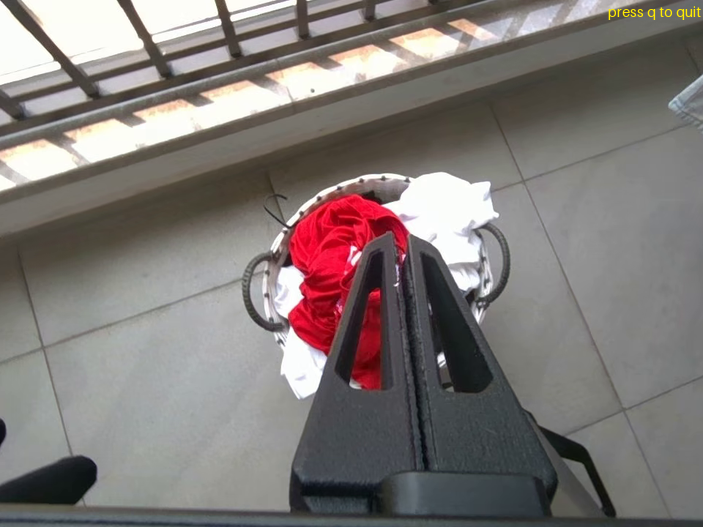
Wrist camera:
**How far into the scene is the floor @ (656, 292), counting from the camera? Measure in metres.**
approximately 1.195 m

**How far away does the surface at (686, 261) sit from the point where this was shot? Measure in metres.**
approximately 1.212 m

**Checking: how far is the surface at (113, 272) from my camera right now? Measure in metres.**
approximately 1.130 m

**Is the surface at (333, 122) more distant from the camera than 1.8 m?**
no

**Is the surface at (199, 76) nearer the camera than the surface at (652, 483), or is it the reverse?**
the surface at (199, 76)

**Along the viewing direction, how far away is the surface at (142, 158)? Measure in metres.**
approximately 0.945 m

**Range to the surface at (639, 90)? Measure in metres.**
approximately 1.277 m

